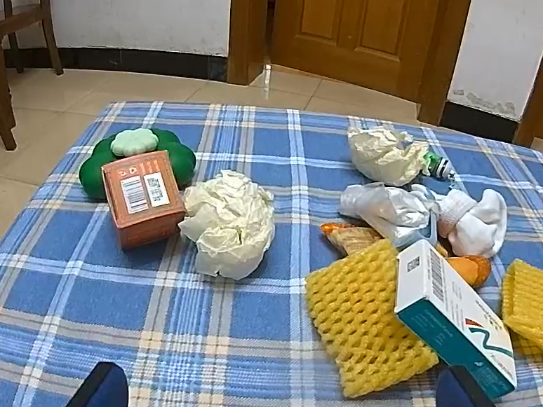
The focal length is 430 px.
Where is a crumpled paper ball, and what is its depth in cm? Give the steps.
Position in the image: (231, 223)
Opposite edges: (220, 277), (233, 170)
Size in the image = √((233 − 220)² + (277 − 170)²) = 108 px
Physical size ≈ 6.8 cm
Distance from the camera = focal length × physical size ÷ size in the image = 430 × 6.8 ÷ 108 = 27.1 cm
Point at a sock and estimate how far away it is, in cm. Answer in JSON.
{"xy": [479, 218], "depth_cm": 29.2}
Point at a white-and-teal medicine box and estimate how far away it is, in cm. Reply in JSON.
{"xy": [452, 319], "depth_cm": 19.0}
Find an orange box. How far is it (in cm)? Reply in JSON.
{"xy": [142, 199], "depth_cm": 24.8}
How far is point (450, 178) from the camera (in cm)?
38.6
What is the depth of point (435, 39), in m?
1.601
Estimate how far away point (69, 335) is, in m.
0.229
